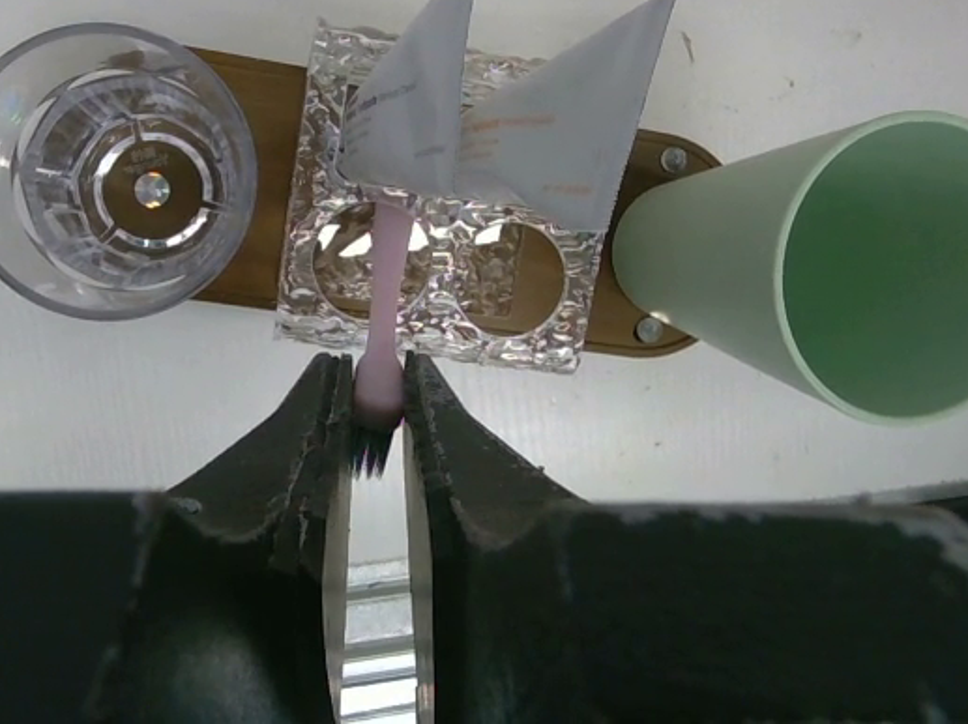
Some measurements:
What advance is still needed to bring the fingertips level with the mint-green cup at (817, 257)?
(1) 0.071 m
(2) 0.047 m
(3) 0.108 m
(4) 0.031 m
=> 3
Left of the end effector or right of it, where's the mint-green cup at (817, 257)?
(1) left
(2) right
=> 2
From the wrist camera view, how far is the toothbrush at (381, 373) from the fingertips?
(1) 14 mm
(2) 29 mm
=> 1
